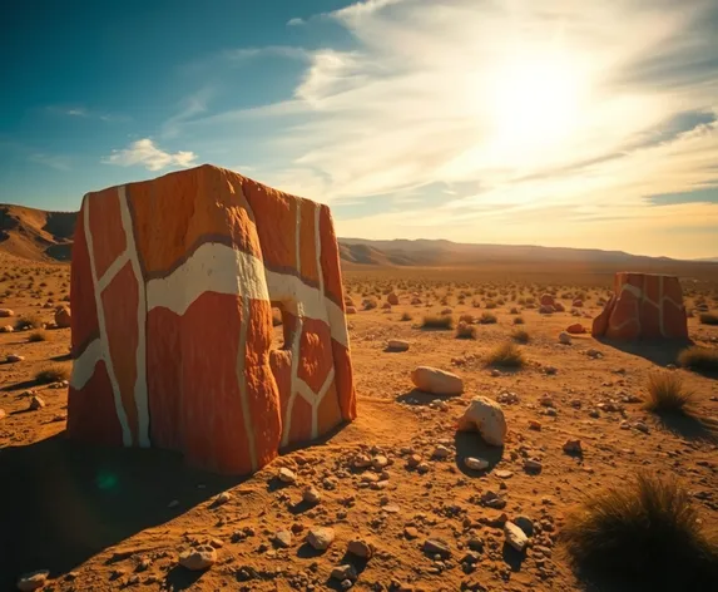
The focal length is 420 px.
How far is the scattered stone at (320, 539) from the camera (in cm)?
303.7
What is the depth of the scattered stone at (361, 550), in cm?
295.3
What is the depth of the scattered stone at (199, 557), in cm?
272.9
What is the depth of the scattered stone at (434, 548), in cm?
305.1
